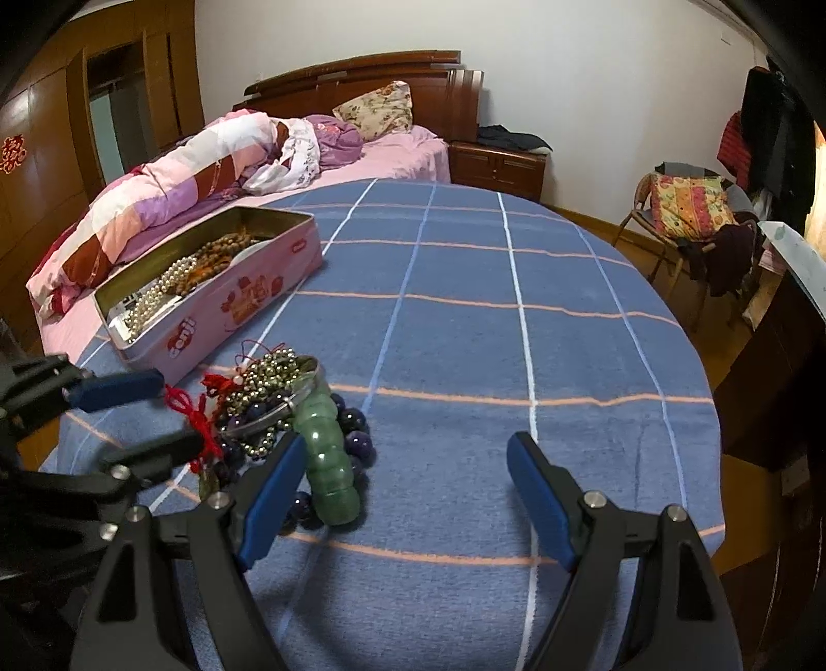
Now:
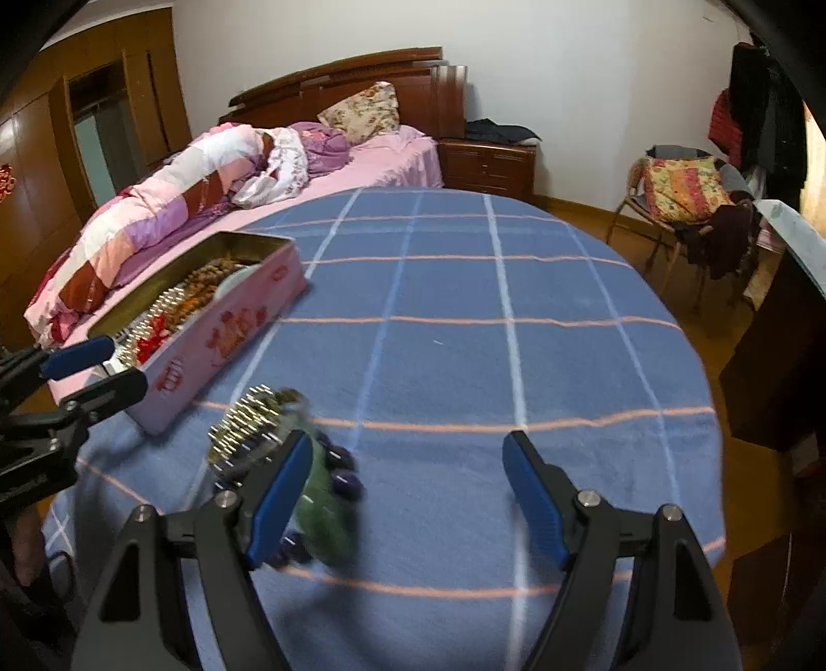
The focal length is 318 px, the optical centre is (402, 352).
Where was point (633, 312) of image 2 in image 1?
[638, 308]
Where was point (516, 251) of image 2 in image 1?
[528, 245]
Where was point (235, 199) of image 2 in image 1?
[246, 185]
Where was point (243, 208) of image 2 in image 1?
[254, 195]
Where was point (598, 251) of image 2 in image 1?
[606, 252]
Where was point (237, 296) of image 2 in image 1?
[255, 263]
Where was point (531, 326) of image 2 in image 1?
[541, 313]
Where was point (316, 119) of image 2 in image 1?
[331, 113]
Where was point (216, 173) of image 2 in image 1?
[229, 158]
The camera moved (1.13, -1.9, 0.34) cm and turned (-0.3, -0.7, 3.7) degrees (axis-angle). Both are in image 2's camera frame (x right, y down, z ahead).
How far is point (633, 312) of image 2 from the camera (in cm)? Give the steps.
Same point in image 1: (638, 308)
Lens distortion: too large to triangulate
Depth: about 20.7 cm
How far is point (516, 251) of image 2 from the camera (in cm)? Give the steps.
Same point in image 1: (528, 245)
Lens distortion: too large to triangulate
Depth: about 28.1 cm
